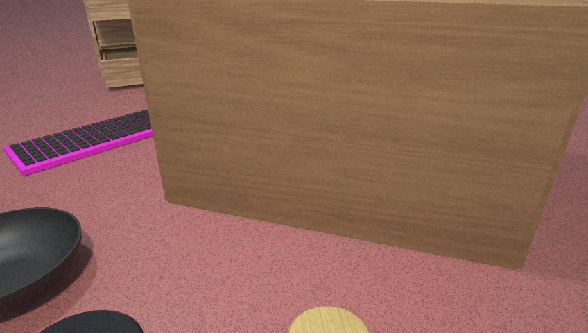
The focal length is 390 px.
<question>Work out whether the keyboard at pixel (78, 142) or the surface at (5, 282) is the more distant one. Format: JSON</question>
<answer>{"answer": "keyboard at pixel (78, 142)"}</answer>
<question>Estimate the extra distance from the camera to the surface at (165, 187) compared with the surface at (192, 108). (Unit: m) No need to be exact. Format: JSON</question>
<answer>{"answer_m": 0.08}</answer>
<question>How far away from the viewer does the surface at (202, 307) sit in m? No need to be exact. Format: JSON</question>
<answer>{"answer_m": 0.43}</answer>
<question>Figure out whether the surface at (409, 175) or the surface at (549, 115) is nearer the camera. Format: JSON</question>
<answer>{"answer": "surface at (549, 115)"}</answer>
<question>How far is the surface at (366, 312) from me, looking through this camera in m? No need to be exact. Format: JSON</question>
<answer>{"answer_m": 0.42}</answer>
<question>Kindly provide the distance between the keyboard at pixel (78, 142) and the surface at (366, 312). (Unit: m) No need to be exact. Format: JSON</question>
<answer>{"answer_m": 0.64}</answer>
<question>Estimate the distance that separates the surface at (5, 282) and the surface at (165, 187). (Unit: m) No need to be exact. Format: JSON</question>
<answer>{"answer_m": 0.22}</answer>
